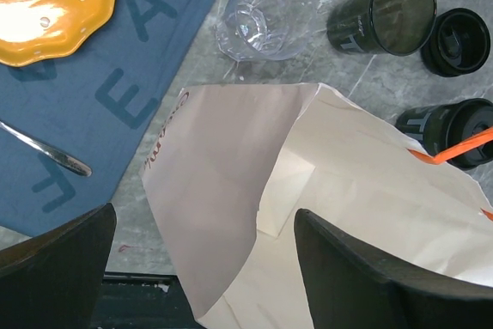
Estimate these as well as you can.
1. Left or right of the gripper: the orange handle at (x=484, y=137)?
right
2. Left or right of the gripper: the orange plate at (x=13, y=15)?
left
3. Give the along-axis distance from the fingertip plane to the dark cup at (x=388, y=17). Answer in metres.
approx. 0.327 metres
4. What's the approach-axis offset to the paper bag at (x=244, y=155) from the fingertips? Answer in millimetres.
approx. 39 millimetres
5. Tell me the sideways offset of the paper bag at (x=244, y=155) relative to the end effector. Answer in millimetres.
right by 20 millimetres
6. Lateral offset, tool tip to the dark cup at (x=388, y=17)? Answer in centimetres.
right by 21.1 centimetres
